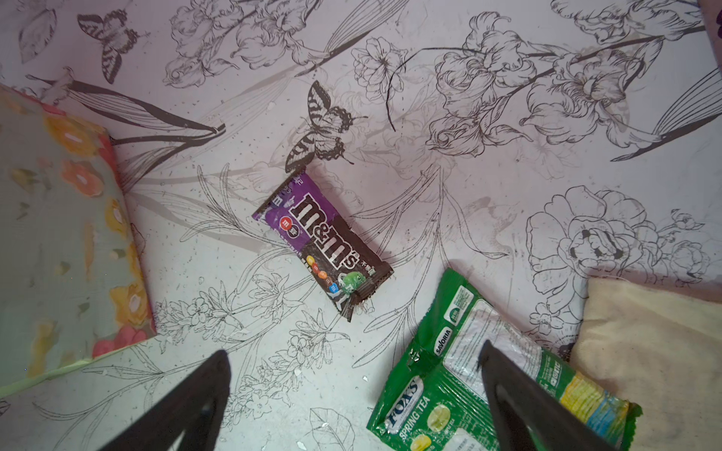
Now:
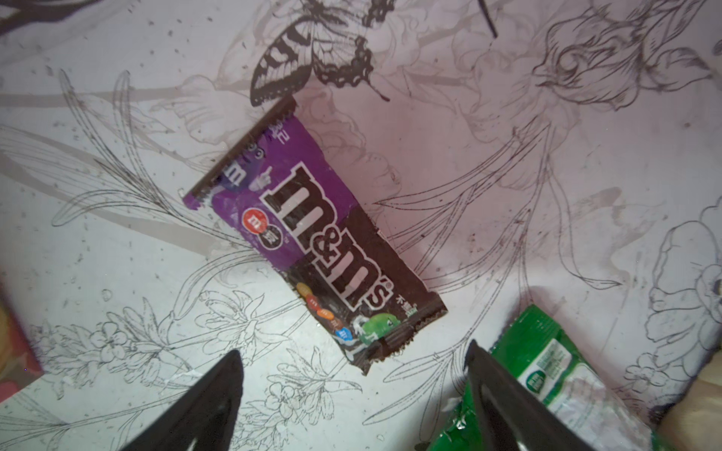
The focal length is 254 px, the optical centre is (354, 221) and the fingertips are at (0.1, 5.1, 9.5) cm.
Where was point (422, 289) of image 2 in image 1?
[377, 259]
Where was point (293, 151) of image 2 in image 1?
[304, 188]
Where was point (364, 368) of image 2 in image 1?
[348, 314]
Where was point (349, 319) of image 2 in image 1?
[335, 275]
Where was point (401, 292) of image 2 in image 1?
[364, 259]
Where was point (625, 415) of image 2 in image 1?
[517, 333]
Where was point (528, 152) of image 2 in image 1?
[431, 182]
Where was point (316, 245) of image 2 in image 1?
[316, 232]
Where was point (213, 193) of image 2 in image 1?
[266, 211]
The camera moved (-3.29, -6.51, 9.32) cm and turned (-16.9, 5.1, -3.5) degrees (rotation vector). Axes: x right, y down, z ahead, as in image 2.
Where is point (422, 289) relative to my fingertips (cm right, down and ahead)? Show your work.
Same point in image 1: (377, 259)
Lens distortion: small
Without the rotation = (377, 259) rotated by (16.9, -5.1, 3.5) degrees = (354, 184)
Shift in y = 184 - 289 = -105 px
Pixels from centre = 184 - 221 = -37 px
Depth = (focal length × move down - pixels from centre × move ahead) / shift = (254 × (-6.51) - (-37) × 9.32) / (-105) = (-1653.54 - (-344.84)) / (-105) = -1308.7 / (-105) = 12.5 cm
Right of the camera ≈ 3.3 cm
Down from the camera ≈ 3.1 cm
From the fingertips = (right, down, depth) - fingertips = (3.3, 3.1, 12.5) - (0.1, 5.1, 9.5) = (3.2, -2.0, 3.0) cm
Would the fingertips close on that exact spot? no
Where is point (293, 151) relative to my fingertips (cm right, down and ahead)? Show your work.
Same point in image 1: (304, 188)
Lens distortion: small
Without the rotation = (304, 188) rotated by (16.9, -5.1, 3.5) degrees = (279, 100)
Shift in y = 100 - 151 = -51 px
Pixels from centre = 100 - 221 = -121 px
Depth = (focal length × move down - pixels from centre × move ahead) / shift = (254 × (-6.51) - (-121) × 9.32) / (-51) = (-1653.54 - (-1127.72)) / (-51) = -525.82 / (-51) = 10.3 cm
Right of the camera ≈ -2.5 cm
Down from the camera ≈ -2.6 cm
From the fingertips = (right, down, depth) - fingertips = (-2.5, -2.6, 10.3) - (0.1, 5.1, 9.5) = (-2.6, -7.7, 0.8) cm
Would the fingertips close on that exact spot? no
